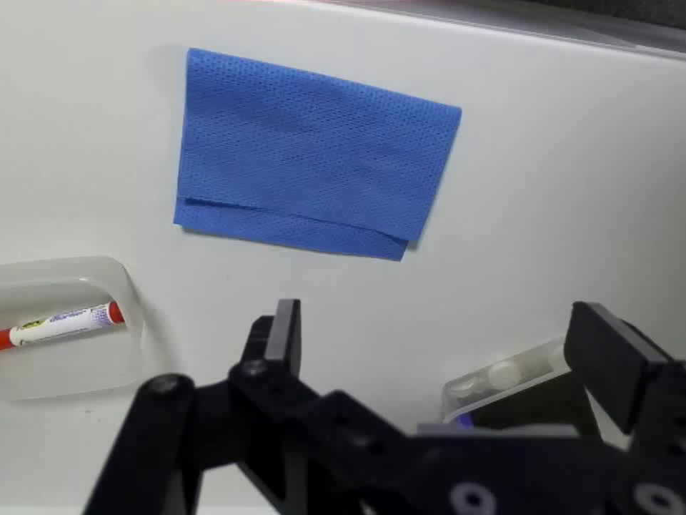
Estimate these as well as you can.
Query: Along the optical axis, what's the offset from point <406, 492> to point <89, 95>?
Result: Approximately 274 mm.
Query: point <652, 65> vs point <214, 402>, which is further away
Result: Point <652, 65>.
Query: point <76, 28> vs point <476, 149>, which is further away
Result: Point <476, 149>.
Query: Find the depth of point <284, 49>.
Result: Approximately 343 mm.
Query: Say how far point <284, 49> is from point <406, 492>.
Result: Approximately 320 mm.
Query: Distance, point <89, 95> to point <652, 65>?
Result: Approximately 384 mm.
